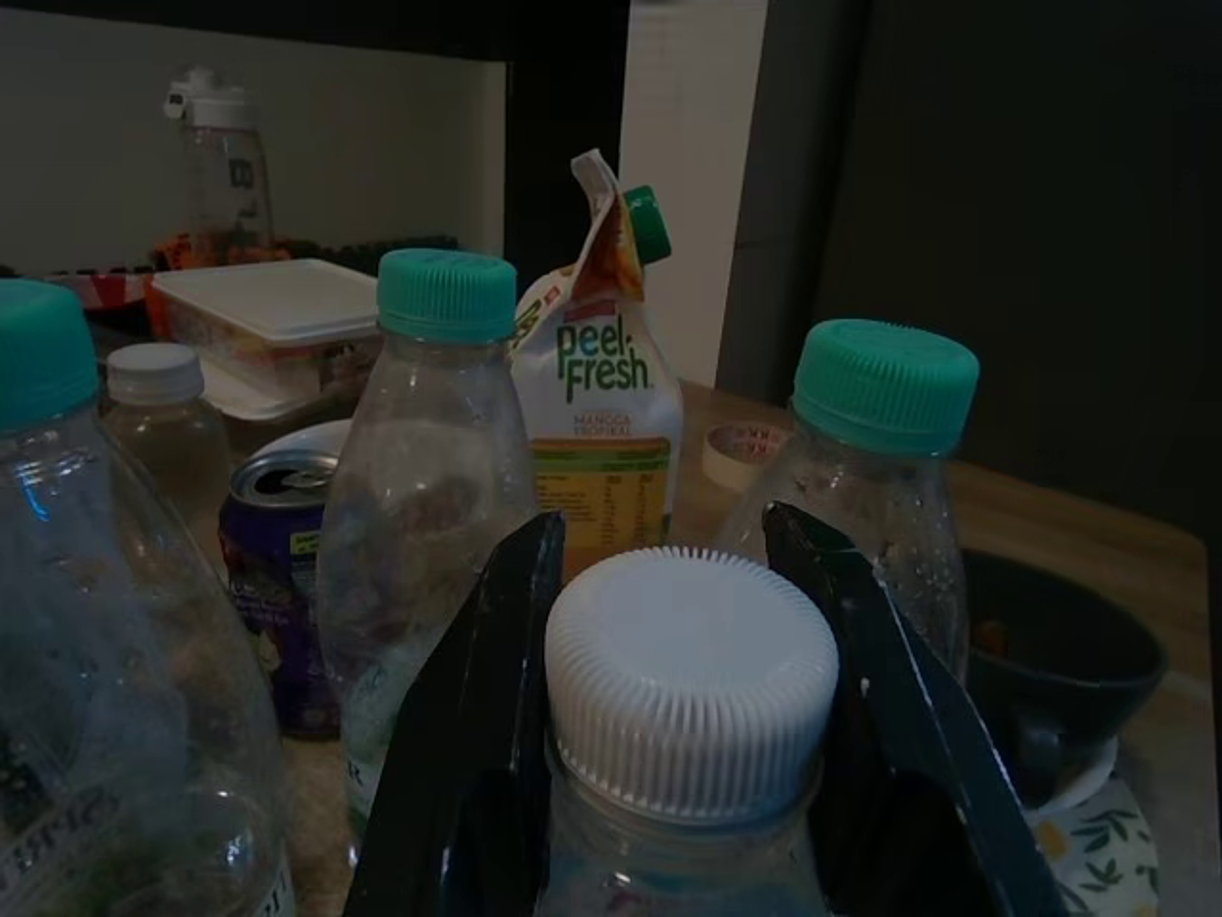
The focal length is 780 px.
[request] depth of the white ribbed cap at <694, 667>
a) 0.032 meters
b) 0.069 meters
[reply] b)
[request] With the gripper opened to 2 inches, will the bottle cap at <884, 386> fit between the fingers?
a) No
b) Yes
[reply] b)
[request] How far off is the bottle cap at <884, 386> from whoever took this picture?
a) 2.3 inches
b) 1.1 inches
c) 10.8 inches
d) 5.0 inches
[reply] d)
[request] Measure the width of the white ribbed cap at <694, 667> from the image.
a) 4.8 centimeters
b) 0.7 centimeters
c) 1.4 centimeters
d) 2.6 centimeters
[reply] d)
